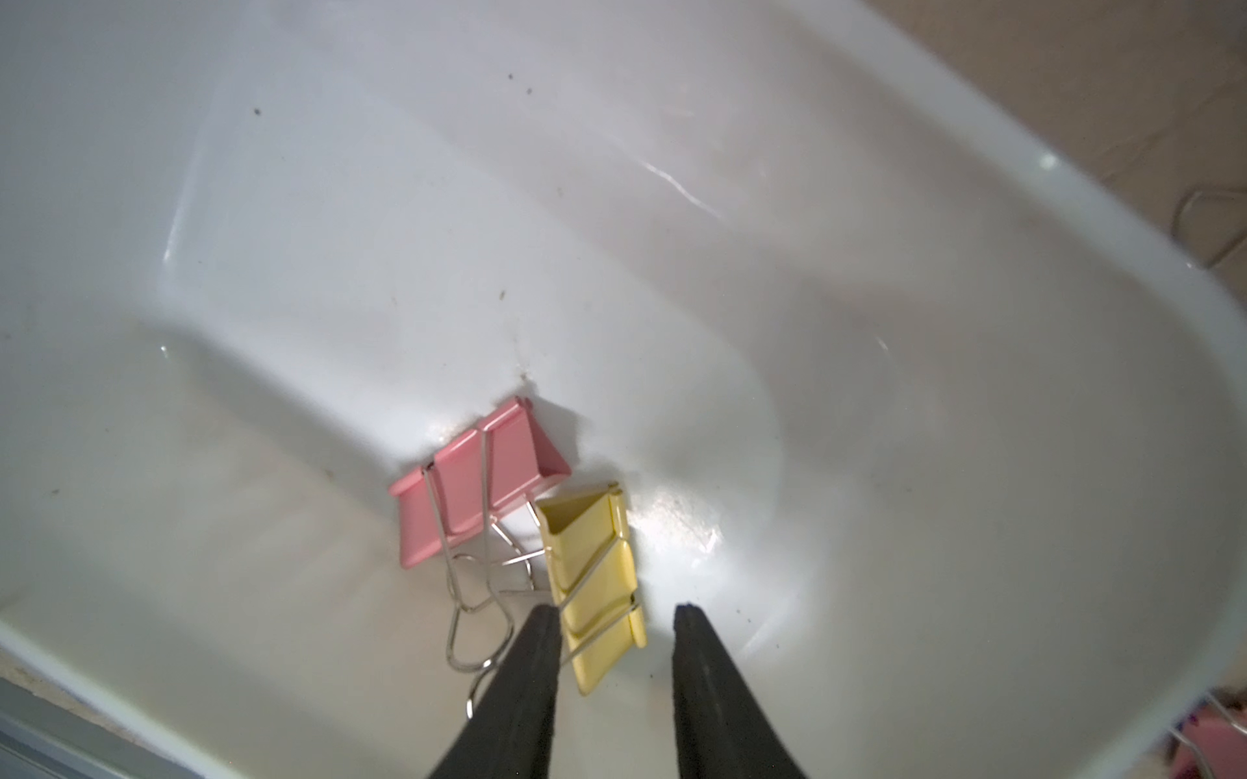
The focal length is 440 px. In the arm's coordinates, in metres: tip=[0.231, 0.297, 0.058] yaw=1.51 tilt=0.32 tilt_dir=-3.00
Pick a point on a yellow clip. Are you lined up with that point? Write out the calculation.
Yellow clip: pixel (593, 559)
Going straight down, the gripper lands at: (627, 538)
Offset right in the image ≈ -0.010 m
Offset up in the image ≈ -0.003 m
Image right, in the arm's axes = (cos(yaw), sin(yaw)) = (cos(1.51), sin(1.51)) = (0.061, 0.998)
Image up, in the arm's axes = (-sin(yaw), cos(yaw)) = (-0.998, 0.061)
Move = offset right × image right + offset up × image up = -0.010 × (0.061, 0.998) + (-0.003) × (-0.998, 0.061) = (0.002, -0.010) m
Goal = tip + move = (0.231, 0.297) + (0.002, -0.010) = (0.233, 0.287) m
Length of the move = √(0.002² + (-0.010)²) = 0.010 m
Lined up (within 0.02 m)? 0.010 < 0.02, so yes
